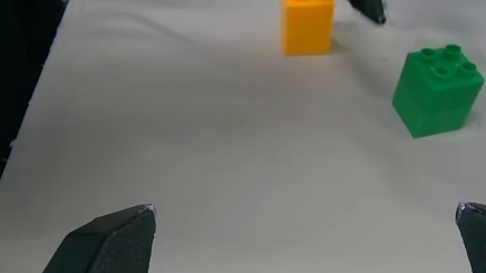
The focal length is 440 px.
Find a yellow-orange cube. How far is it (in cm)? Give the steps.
Pixel: (308, 13)
Endpoints: (281, 15), (333, 15)
Size in pixels = 333 − 281 = 52 px
True size ≈ 3.2 cm
Depth = focal length × true size / size in pixels = 440 × 3.2 / 52 = 27.1 cm
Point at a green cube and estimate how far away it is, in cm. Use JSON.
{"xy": [439, 90], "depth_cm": 22.1}
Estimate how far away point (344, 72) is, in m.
0.278
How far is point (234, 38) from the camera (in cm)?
30.0
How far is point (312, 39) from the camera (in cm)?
28.1
